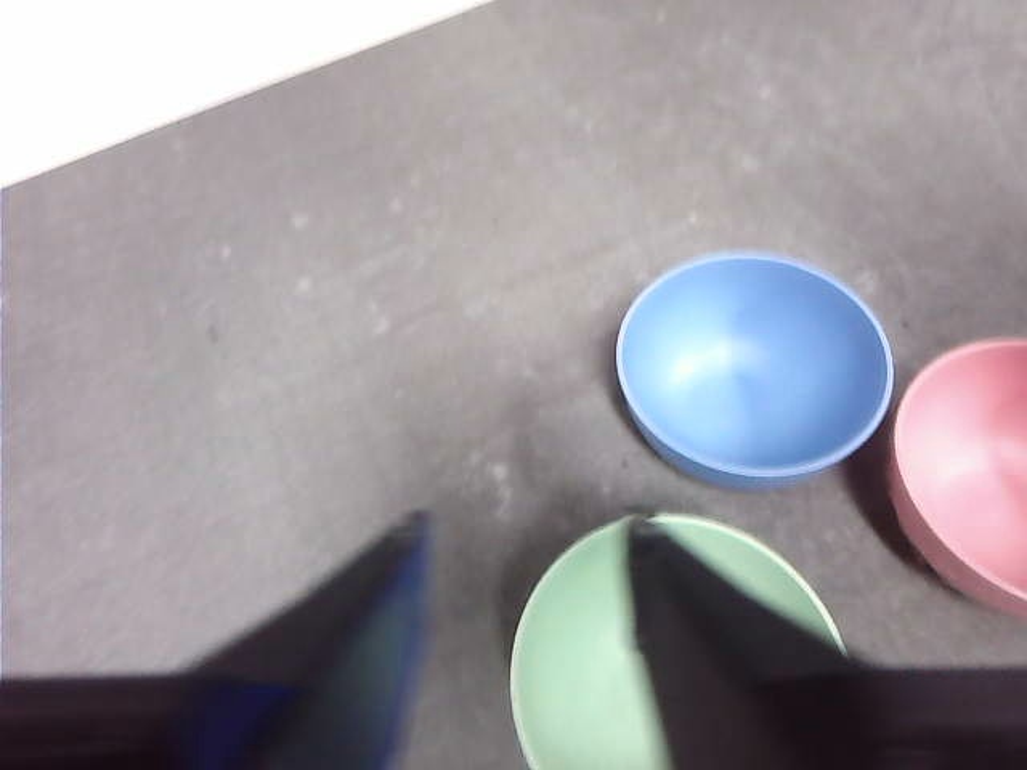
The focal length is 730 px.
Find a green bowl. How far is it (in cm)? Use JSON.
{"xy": [594, 672], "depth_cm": 38.4}
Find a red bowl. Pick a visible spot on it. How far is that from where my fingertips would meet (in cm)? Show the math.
Where the fingertips would meet: pixel (525, 533), depth ≈ 13.3 cm
Red bowl: pixel (973, 466), depth ≈ 43.8 cm
Forward = object depth - fingertip depth = 43.8 - 13.3 = 30.5 cm
Right of the fingertips ≈ 26.8 cm
Down from the fingertips ≈ 2.1 cm
Straight-line distance = sqrt(forward^2 + right^2 + down^2) = sqrt(30.5^2 + 26.8^2 + 2.1^2) = 40.7 cm
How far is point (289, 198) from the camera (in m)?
0.65
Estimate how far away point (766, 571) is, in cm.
35.5
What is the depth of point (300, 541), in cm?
46.6
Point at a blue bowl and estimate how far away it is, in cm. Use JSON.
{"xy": [755, 366], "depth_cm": 48.2}
